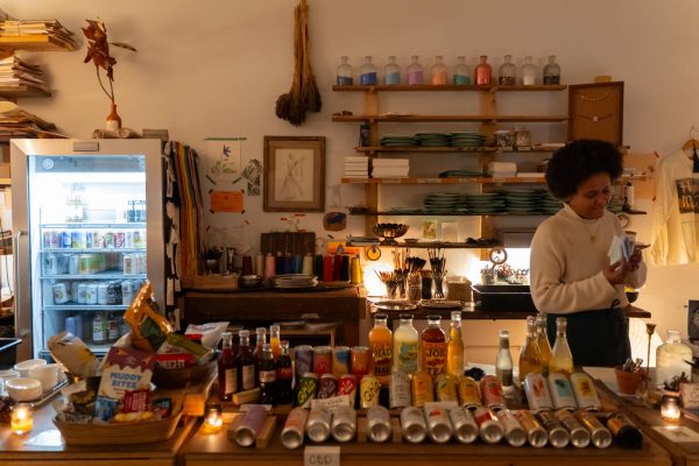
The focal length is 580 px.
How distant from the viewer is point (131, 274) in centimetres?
377

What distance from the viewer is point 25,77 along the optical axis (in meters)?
4.04

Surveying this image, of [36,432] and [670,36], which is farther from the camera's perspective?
[670,36]

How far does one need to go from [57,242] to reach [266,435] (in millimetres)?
2834

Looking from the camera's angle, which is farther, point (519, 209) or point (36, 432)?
point (519, 209)

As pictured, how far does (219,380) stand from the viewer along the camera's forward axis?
1751 mm

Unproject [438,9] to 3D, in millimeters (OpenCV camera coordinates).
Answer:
(651, -1629, 4230)

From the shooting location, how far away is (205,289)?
12.7 ft

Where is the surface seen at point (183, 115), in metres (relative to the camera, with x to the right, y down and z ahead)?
(-1.23, -0.87, 4.30)

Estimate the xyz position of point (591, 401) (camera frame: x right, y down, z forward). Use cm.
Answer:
(68, 47, 163)

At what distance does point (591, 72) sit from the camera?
423cm

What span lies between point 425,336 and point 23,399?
1.29 metres

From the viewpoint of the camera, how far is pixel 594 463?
148 cm

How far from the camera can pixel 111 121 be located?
388 cm

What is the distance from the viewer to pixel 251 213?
434cm

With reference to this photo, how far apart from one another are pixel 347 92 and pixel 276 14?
77 cm

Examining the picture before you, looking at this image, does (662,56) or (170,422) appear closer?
(170,422)

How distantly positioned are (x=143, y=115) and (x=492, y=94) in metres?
2.56

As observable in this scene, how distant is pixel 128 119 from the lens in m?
4.30

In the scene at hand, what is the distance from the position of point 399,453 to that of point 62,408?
99 centimetres

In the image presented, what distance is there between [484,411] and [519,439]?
118 millimetres
